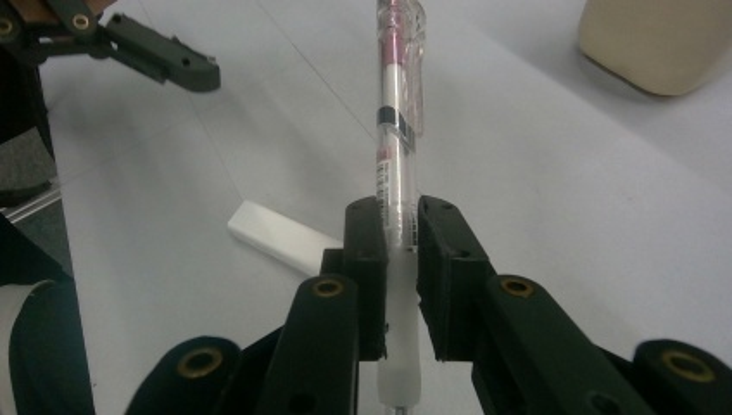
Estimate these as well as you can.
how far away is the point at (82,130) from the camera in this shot 28.5 cm
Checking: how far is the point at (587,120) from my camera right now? 22.7 cm
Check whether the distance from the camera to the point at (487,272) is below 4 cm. no
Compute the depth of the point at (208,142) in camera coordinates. 26.2 cm
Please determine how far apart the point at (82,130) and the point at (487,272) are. 32.9 cm
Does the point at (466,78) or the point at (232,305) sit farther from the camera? the point at (466,78)
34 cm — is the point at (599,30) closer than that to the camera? yes
